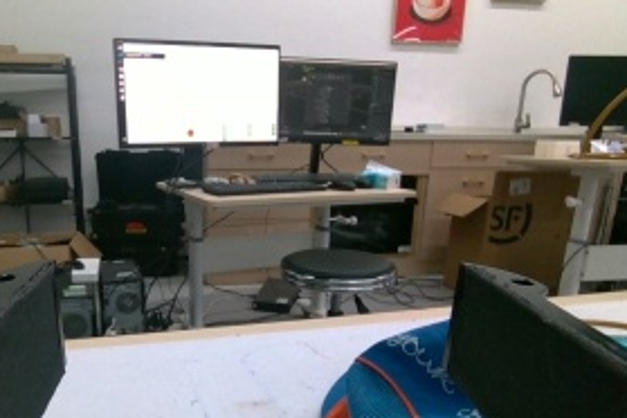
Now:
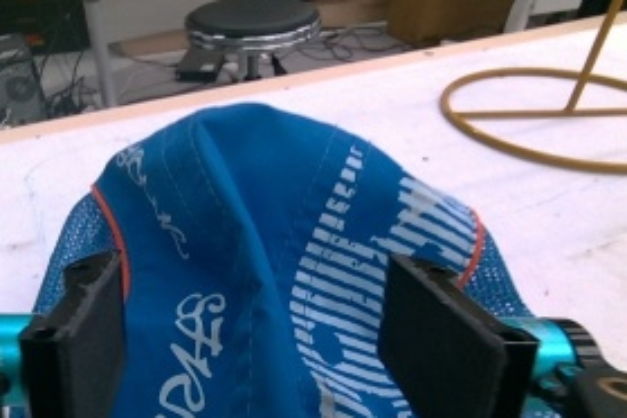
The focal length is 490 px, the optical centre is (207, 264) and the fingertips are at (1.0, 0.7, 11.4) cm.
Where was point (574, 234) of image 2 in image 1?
out of view
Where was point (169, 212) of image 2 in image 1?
[442, 373]
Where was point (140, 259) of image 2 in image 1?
[414, 395]
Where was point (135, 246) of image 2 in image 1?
[408, 388]
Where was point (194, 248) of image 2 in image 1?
[458, 386]
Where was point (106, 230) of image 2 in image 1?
[381, 380]
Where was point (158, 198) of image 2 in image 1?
[432, 361]
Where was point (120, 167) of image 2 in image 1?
[392, 346]
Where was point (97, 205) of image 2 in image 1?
[368, 367]
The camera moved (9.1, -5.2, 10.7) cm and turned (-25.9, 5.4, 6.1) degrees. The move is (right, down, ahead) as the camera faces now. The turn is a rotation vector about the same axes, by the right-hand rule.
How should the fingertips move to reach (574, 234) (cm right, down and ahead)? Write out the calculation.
In image 1: out of view, so can't triangulate
Depth ≈ 23.7 cm
Right of the camera ≈ 18.0 cm
Down from the camera ≈ -1.5 cm
Offset = (right, down, depth) − fingertips = (18.0, -1.5, 23.7) − (1.0, 0.7, 11.4) = (17.0, -2.2, 12.3) cm
Between the fingers? no
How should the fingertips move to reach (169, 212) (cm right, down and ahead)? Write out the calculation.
In image 1: (442, 373)
Lens distortion: small
Corrected for the turn = (442, 373) rotated by (25.9, -5.4, -6.1) degrees = (388, 125)
Disparity in x = 388 − 169 = 219 px
Pixels from centre = 388 − 207 = 181 px
Depth = (focal length × move right − pixels from centre × move ahead) ÷ disparity = (490 × 9.1 − 181 × 10.7) ÷ 219 = (4459 − 1936.7) ÷ 219 = 2522.3 ÷ 219 = 11.5 cm
Right of the camera = (x − centre x) × depth ÷ focal length = (169 − 207) × 11.5 ÷ 490 = -0.9 cm
Down from the camera = (y − centre y) × depth ÷ focal length = (212 − 264) × 11.5 ÷ 490 = -1.2 cm
Offset = (right, down, depth) − fingertips = (-0.9, -1.2, 11.5) − (1.0, 0.7, 11.4) = (-1.9, -1.9, 0.1) cm
Between the fingers? no
